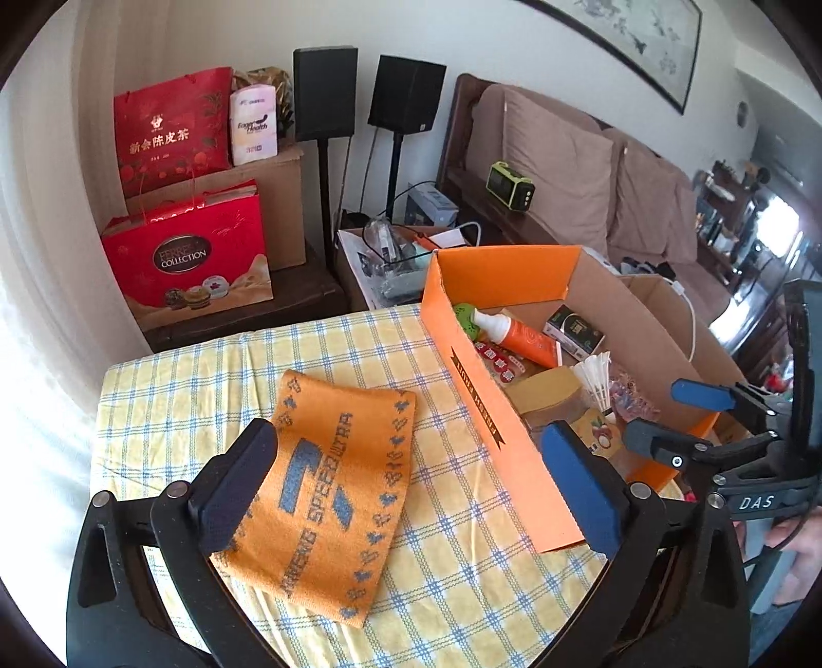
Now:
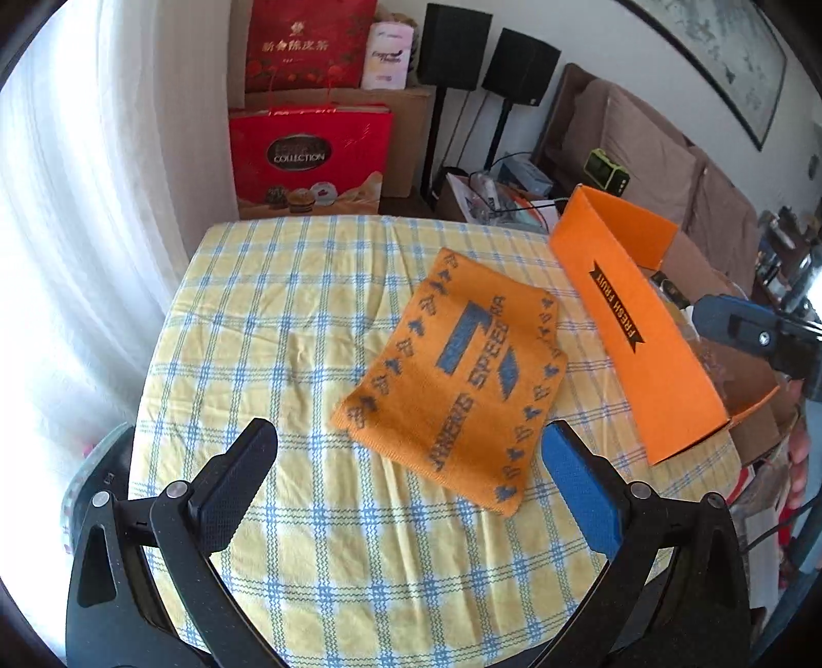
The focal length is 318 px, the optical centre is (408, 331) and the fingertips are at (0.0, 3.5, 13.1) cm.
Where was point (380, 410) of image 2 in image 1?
[239, 551]
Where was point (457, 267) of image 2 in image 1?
[300, 391]
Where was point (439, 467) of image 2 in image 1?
[288, 596]
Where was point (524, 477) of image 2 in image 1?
[372, 594]
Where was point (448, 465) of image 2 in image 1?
[296, 593]
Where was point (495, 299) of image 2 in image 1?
[342, 417]
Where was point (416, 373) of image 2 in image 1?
[264, 515]
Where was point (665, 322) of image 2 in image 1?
[515, 431]
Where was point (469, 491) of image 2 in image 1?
[321, 610]
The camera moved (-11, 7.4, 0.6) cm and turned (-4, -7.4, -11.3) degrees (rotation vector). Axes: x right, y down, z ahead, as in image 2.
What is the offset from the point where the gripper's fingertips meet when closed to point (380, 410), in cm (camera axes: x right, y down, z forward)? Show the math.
In image 1: (239, 551)
Lens distortion: too large to triangulate
Estimated depth ≈ 18.2 cm
Right of the camera ≈ -1.6 cm
Down from the camera ≈ 4.7 cm
From the fingertips = (right, down, depth) - fingertips = (-1.6, 4.7, 18.2) - (0.0, 3.5, 13.1) = (-1.6, 1.2, 5.1) cm
Would the fingertips close on that exact spot? no
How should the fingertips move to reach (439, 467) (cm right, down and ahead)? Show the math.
In image 1: (288, 596)
Lens distortion: too large to triangulate
Estimated depth ≈ 16.4 cm
Right of the camera ≈ 1.7 cm
Down from the camera ≈ 7.5 cm
From the fingertips = (right, down, depth) - fingertips = (1.7, 7.5, 16.4) - (0.0, 3.5, 13.1) = (1.7, 4.0, 3.3) cm
Would the fingertips close on that exact spot? no
